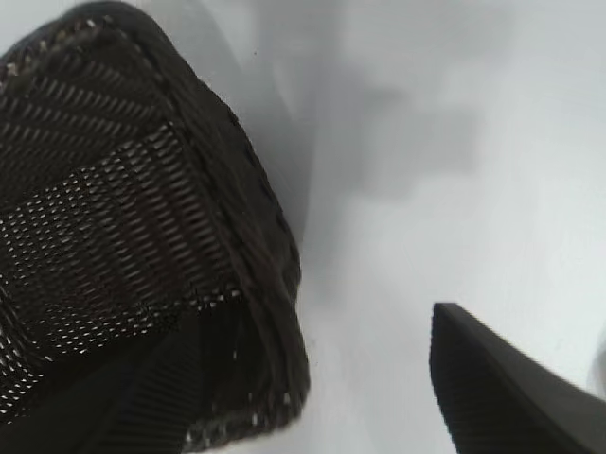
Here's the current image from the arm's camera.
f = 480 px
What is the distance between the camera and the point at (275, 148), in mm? It's 300 mm away.
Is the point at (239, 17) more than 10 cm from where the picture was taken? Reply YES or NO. YES.
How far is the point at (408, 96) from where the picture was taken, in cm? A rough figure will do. Estimated at 27 cm.
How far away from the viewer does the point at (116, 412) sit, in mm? It's about 74 mm away.
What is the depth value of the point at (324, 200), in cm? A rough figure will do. Roughly 29 cm.
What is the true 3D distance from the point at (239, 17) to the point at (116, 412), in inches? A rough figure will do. Straight line: 11 in.
